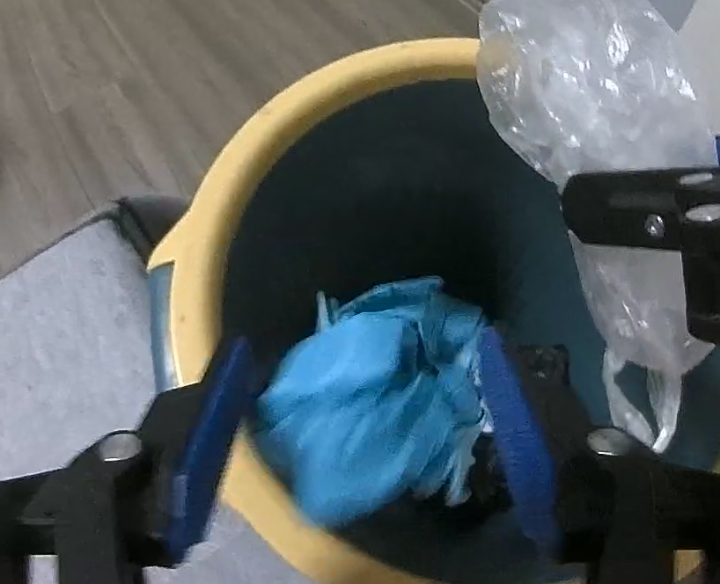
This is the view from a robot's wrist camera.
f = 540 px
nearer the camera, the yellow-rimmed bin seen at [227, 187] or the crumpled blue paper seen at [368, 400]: The crumpled blue paper.
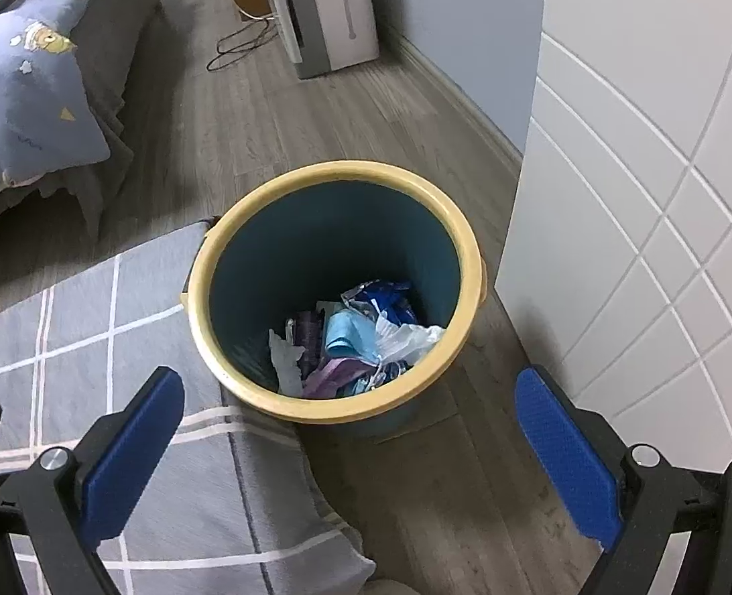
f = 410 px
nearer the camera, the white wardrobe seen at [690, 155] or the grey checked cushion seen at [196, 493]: The white wardrobe.
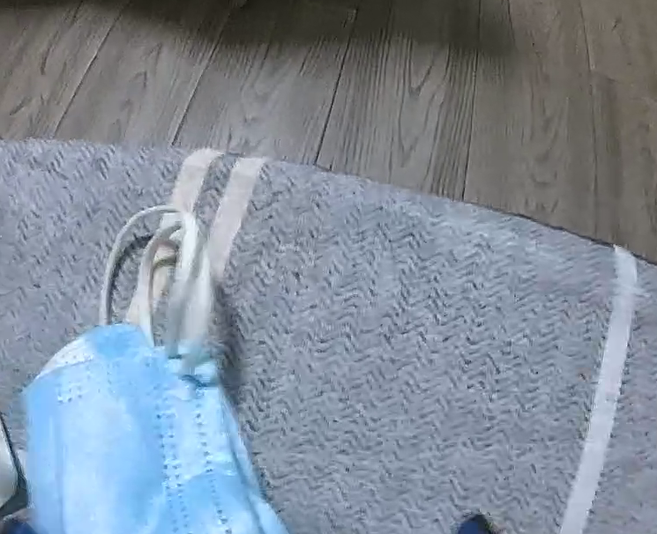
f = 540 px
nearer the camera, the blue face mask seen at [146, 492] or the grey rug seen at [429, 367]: The blue face mask.
